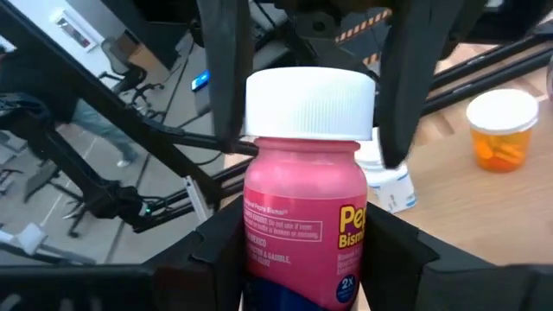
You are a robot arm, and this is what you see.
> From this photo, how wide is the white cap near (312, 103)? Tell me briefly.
The white cap near (312, 103) is roughly 1.9 centimetres across.
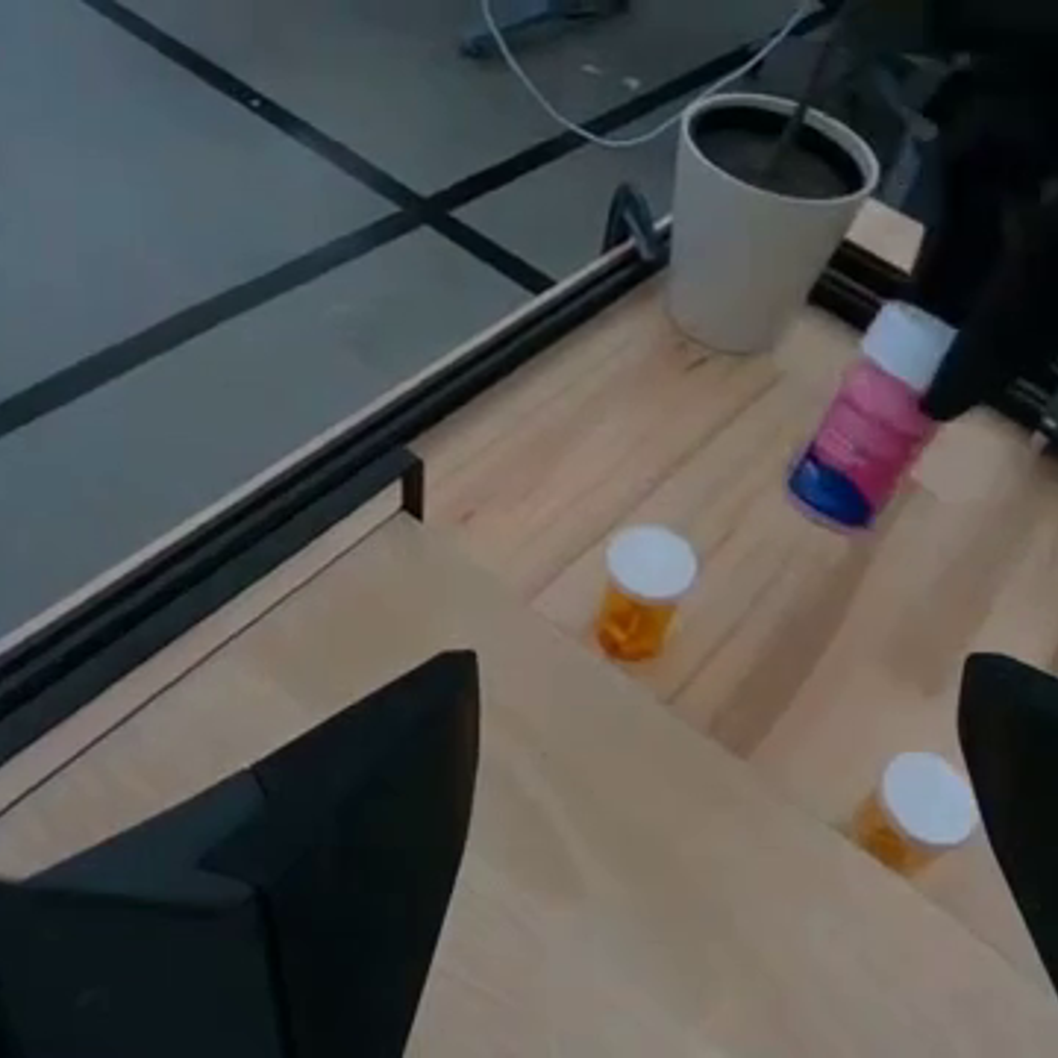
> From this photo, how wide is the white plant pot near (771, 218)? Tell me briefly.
The white plant pot near (771, 218) is roughly 11.9 centimetres across.
